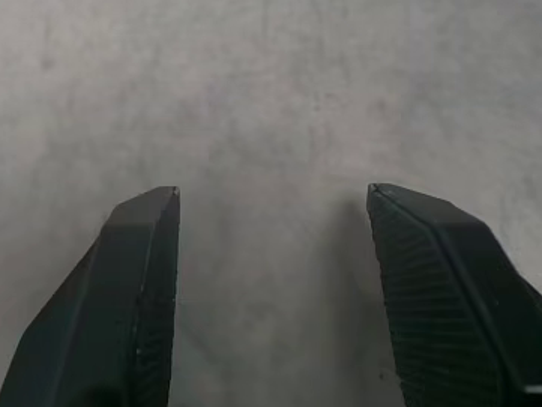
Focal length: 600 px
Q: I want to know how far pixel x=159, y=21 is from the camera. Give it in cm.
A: 13.0 cm
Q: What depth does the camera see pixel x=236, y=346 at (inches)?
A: 3.7 in
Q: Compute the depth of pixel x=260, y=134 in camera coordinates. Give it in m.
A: 0.115 m
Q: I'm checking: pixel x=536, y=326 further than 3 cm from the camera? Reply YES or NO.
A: YES
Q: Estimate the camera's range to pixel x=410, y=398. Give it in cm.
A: 9.0 cm
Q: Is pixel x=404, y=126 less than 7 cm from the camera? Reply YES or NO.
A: NO
